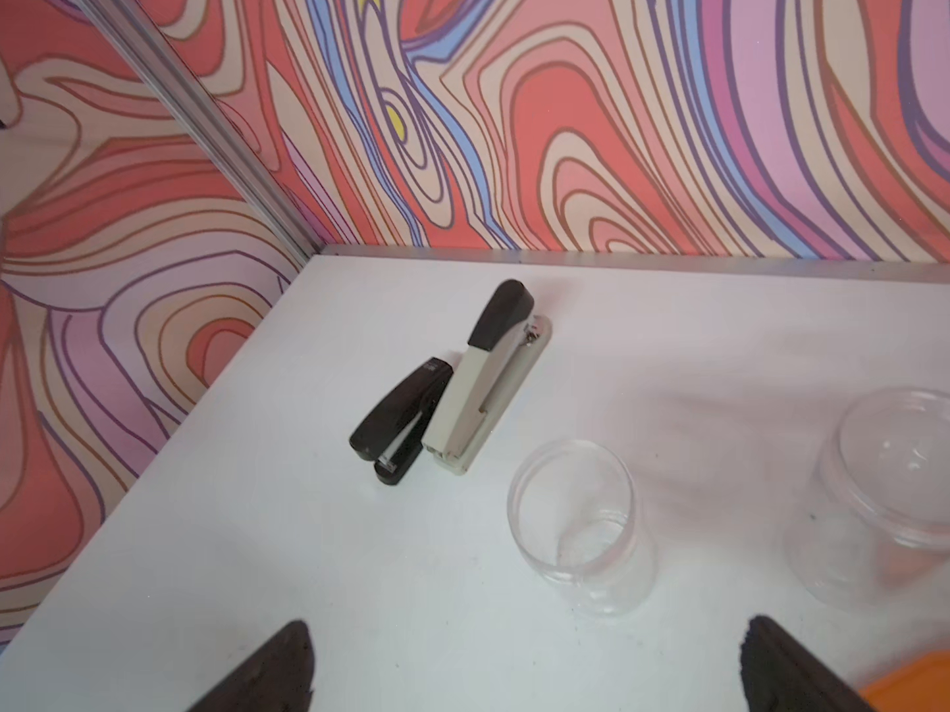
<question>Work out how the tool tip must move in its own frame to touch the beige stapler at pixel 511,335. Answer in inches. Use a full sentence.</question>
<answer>The fingertips will meet the beige stapler at pixel 511,335 after a gripper-frame move of 0.8 inches left, 1.4 inches down and 11.1 inches forward.</answer>
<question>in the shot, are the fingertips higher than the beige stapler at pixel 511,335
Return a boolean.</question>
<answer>False.</answer>
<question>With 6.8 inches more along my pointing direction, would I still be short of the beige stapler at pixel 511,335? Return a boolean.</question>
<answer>True</answer>
